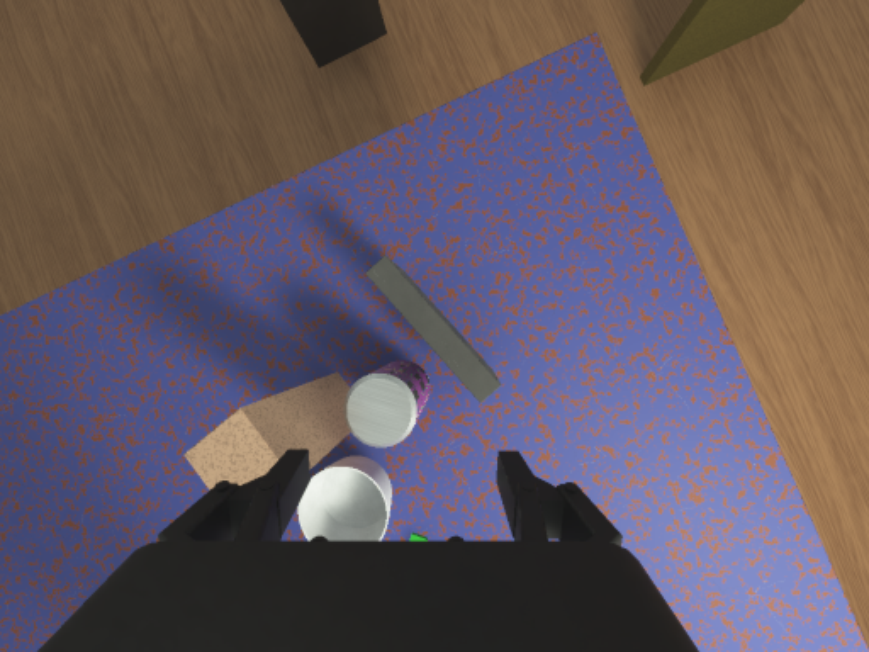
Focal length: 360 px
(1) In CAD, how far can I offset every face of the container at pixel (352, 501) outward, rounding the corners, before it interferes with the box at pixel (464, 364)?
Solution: 14.8 cm
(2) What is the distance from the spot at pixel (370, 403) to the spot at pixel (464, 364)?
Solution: 9.0 cm
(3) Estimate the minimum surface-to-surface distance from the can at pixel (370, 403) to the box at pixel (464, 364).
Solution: 3.6 cm
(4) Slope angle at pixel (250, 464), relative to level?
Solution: 0°
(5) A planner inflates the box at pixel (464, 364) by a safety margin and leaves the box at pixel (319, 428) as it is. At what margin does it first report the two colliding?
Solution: 11.8 cm
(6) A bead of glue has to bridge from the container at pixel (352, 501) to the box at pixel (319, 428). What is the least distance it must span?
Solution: 1.6 cm
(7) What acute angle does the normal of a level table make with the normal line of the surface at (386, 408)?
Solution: 0°
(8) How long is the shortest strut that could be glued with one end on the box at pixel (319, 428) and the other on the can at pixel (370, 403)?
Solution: 2.0 cm
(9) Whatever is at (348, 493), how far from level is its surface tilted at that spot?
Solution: 0°
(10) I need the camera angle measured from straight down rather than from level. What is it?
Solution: 5°
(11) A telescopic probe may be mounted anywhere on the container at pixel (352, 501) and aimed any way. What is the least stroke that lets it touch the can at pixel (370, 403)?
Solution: 5.8 cm
